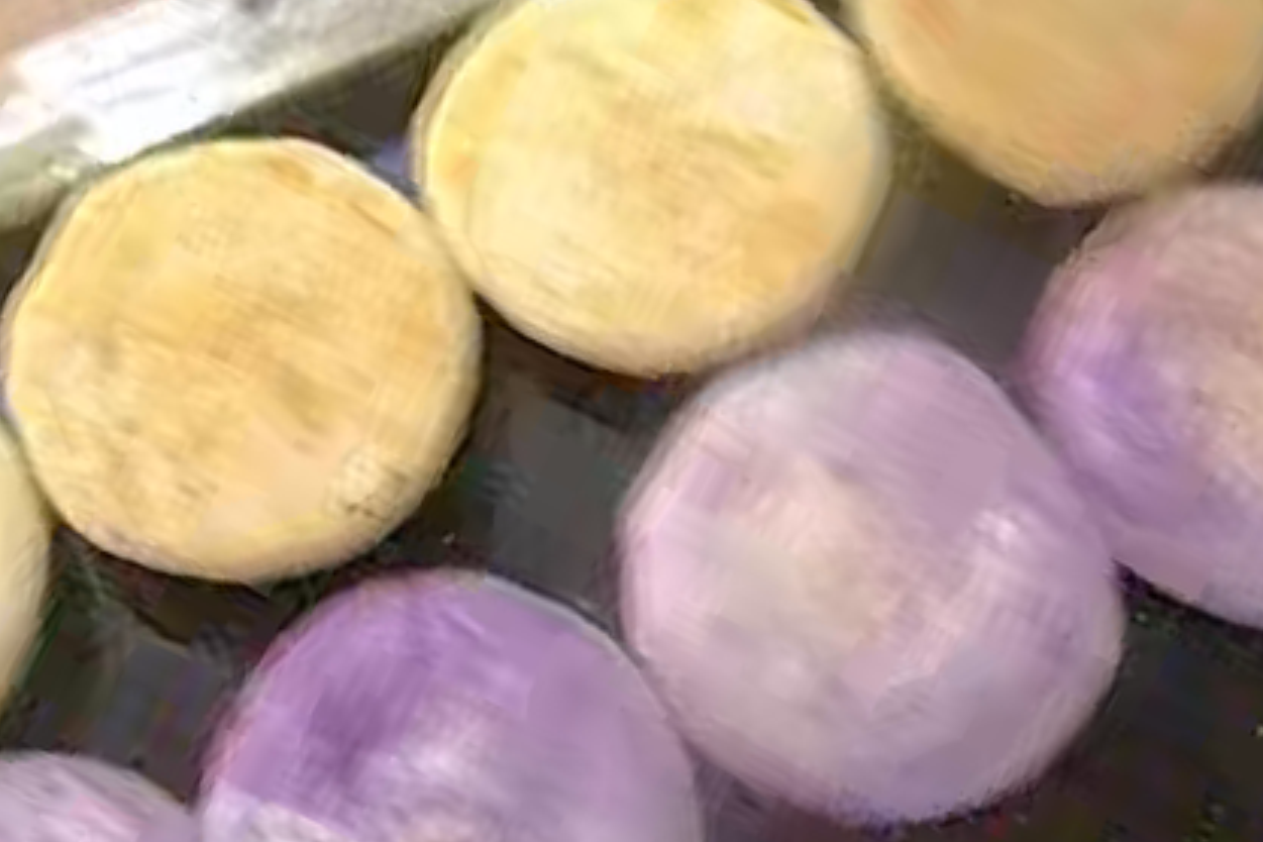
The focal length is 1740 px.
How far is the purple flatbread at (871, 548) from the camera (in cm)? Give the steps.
Edges: (616, 582), (1122, 582)
Physical size ~ 11.2 cm
Apparent size = 1122 - 616 = 506 px
Depth = focal length * physical size / apparent size = 1740 * 11.2 / 506 = 38.5 cm
